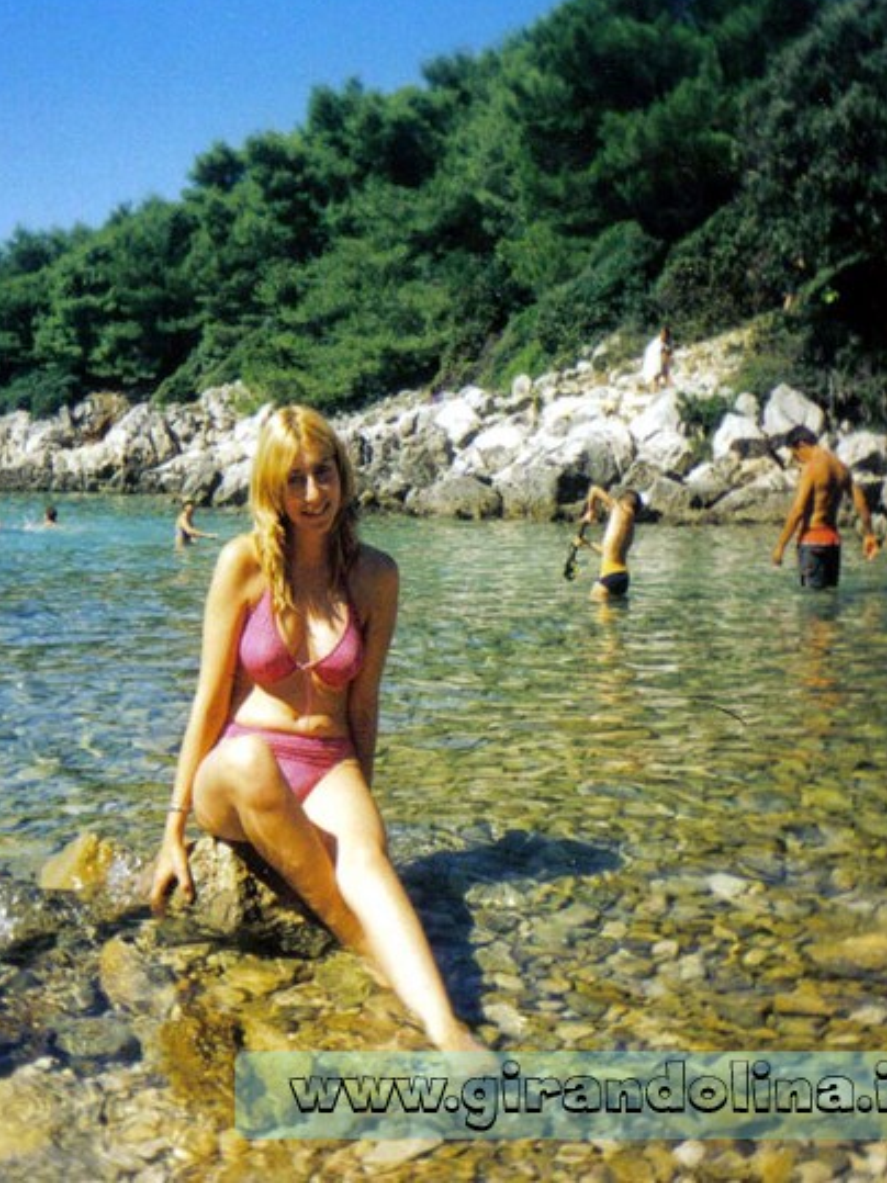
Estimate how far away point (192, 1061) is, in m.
3.465
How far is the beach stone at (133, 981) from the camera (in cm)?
391.8
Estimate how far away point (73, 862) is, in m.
4.773
